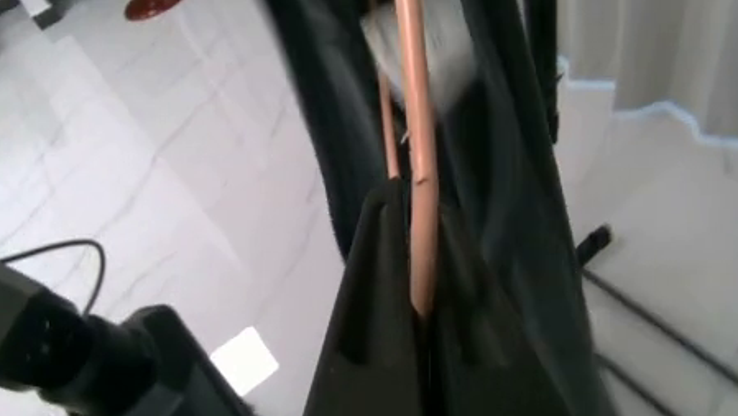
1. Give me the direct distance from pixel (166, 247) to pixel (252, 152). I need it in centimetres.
About 43.3 cm.
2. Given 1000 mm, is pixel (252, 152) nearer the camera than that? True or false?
False.
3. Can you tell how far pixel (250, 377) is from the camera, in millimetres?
I'd say 1303 mm.
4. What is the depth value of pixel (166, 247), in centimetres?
Maybe 169.2 cm.
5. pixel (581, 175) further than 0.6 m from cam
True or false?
True.
